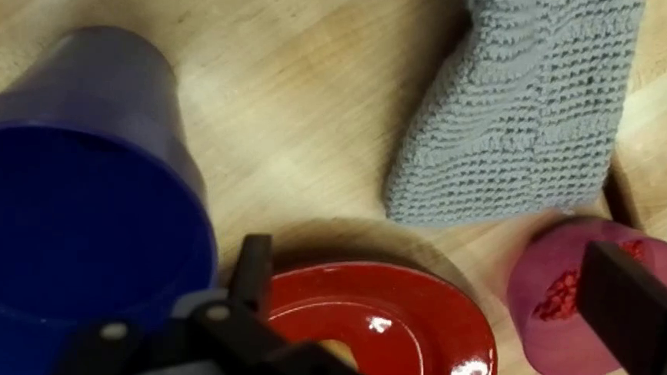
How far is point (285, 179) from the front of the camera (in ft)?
1.070

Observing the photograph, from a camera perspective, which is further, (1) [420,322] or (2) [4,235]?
(1) [420,322]

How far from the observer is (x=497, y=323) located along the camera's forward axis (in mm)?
425

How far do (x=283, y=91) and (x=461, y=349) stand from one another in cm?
22.7

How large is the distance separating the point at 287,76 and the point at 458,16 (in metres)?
0.097

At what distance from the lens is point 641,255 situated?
0.371m

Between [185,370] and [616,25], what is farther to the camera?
[616,25]

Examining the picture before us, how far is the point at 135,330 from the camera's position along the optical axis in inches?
4.13

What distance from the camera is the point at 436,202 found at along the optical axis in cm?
33.3

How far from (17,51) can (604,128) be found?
1.050 feet

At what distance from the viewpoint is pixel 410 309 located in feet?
1.251

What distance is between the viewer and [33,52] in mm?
264

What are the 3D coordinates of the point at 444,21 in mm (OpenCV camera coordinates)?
(59, -88, 302)

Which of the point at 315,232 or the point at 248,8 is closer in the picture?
the point at 248,8

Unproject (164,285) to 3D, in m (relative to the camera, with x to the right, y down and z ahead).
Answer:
(-0.061, 0.035, 0.202)

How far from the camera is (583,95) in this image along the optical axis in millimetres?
327

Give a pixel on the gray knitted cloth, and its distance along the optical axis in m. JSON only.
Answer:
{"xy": [524, 95], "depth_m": 0.318}

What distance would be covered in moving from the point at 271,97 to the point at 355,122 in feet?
0.164
